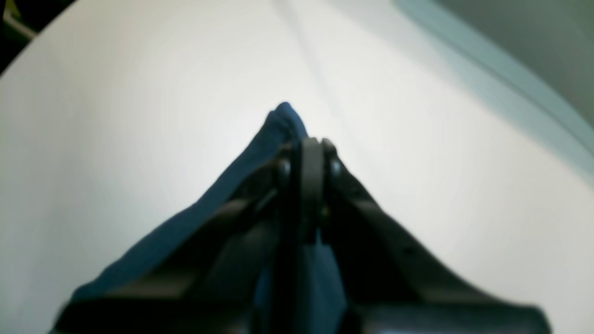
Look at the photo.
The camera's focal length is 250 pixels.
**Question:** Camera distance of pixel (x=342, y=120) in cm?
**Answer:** approximately 28.6cm

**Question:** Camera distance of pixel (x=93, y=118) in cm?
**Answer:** approximately 22.1cm

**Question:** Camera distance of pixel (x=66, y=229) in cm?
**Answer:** approximately 18.9cm

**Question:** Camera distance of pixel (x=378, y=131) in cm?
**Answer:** approximately 29.4cm

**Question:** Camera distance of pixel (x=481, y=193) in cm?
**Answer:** approximately 30.7cm

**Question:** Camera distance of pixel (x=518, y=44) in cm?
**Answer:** approximately 38.6cm

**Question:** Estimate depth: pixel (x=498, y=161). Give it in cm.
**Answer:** approximately 33.6cm

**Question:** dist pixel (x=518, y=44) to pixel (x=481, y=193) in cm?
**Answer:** approximately 26.5cm

